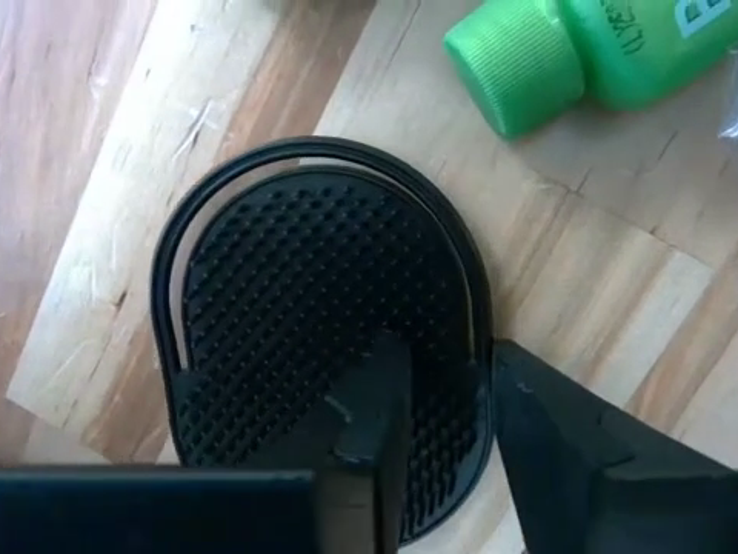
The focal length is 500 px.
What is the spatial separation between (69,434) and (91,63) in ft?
0.29

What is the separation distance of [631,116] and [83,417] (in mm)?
140

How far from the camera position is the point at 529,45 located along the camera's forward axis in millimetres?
71

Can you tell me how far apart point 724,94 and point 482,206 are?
0.153 ft

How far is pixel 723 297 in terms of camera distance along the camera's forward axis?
0.296 feet

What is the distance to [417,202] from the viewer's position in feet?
0.31

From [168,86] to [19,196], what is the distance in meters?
0.04

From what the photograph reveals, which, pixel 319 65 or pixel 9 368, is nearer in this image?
pixel 319 65

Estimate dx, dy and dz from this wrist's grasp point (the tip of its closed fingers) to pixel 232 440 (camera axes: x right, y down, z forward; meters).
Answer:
(-0.047, 0.015, 0.001)

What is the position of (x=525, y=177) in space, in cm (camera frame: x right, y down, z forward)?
(3.0, -1.9, 9.4)

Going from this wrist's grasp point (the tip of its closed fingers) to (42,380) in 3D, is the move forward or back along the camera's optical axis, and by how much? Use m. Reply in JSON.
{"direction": "forward", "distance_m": 0.018}

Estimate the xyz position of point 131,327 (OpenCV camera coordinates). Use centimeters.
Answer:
(-5.5, 1.2, 11.8)

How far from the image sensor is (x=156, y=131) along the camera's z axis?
0.11 metres

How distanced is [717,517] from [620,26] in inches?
2.50

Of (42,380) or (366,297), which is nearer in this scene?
(366,297)

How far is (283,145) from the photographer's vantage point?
10.1 cm

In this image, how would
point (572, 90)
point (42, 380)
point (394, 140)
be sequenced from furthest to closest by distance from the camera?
point (42, 380)
point (394, 140)
point (572, 90)

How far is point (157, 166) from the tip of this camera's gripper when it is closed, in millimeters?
76

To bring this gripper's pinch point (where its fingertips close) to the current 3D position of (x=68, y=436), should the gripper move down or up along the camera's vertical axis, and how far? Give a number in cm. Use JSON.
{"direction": "down", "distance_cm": 2.0}

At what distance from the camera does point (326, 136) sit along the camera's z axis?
0.10m

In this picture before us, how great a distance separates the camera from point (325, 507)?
0.112ft

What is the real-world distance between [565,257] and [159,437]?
0.10m

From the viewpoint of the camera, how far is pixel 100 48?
0.11 metres

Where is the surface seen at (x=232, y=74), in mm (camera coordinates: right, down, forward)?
(-27, -41, 102)

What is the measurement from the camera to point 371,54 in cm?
9.5

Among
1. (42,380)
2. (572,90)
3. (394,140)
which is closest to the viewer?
(572,90)
